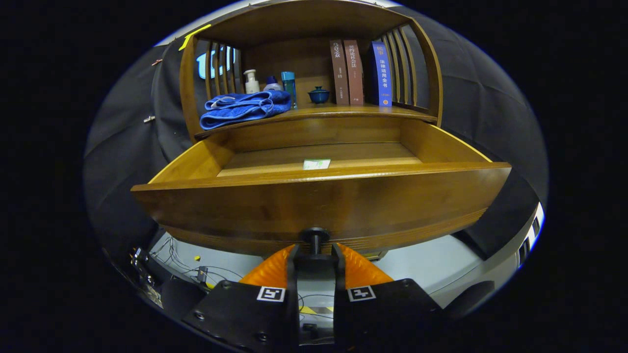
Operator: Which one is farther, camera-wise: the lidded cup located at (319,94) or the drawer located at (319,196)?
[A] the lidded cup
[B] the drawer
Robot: [A]
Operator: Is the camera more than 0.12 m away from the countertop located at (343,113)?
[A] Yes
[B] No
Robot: [A]
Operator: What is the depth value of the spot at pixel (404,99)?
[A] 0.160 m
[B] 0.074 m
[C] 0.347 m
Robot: [C]
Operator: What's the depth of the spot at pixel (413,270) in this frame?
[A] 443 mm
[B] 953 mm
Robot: [A]
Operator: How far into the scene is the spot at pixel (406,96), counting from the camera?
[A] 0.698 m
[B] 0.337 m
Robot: [B]
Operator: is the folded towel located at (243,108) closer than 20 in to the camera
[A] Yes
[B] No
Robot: [A]
